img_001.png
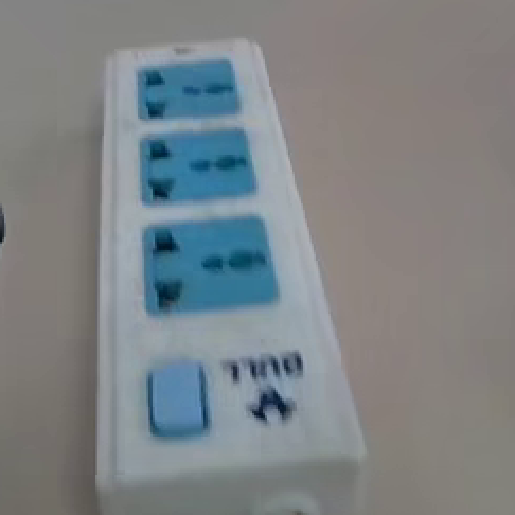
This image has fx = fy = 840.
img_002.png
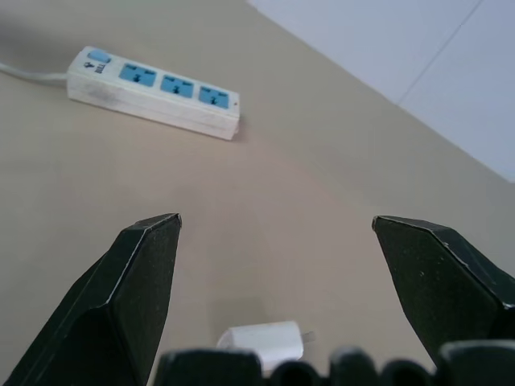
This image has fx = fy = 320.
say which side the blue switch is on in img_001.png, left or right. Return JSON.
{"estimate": "left"}
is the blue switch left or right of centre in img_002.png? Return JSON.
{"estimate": "left"}
